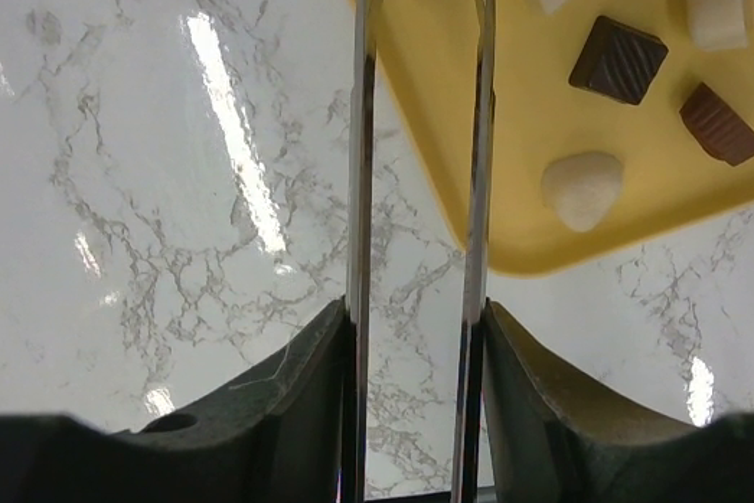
### Going by the picture, should the chocolate at <620, 59> be shifted left or right to make it less off-centre?
Left

### Is a right pan the correct fix for the chocolate at <620, 59> being off-centre?
Yes

